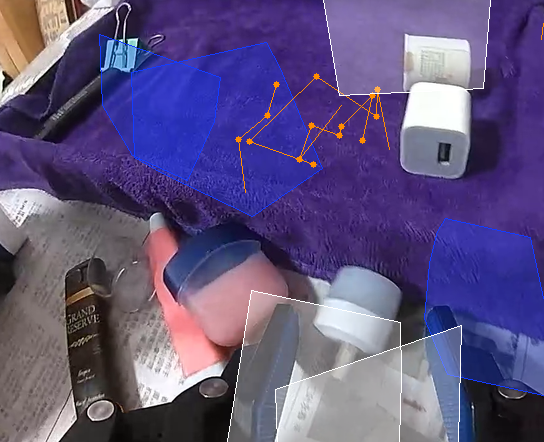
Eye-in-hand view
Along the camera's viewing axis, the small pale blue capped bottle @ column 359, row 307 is eleven centimetres out.
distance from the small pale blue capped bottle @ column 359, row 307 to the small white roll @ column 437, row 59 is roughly twelve centimetres
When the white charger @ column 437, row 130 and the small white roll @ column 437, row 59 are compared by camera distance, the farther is the small white roll.
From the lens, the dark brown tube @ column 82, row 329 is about fourteen centimetres away.
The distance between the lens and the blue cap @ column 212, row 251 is thirteen centimetres.
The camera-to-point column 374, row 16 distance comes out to twenty-three centimetres.
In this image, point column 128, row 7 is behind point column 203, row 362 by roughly twelve centimetres.
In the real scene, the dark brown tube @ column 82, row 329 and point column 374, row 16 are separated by twenty-five centimetres, point to point.
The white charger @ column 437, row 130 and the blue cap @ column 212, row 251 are nine centimetres apart.
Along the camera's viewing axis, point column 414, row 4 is twenty-one centimetres out.
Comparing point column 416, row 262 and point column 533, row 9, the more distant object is point column 533, row 9.
